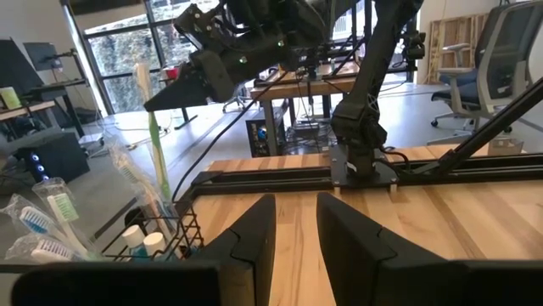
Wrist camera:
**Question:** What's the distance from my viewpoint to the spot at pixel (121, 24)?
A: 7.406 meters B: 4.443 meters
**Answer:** B

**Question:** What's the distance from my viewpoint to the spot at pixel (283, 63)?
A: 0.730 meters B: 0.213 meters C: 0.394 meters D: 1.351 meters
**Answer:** C

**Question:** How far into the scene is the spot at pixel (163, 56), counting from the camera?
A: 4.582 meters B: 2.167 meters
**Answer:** A

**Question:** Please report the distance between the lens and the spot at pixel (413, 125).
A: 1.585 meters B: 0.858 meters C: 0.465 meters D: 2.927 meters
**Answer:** D

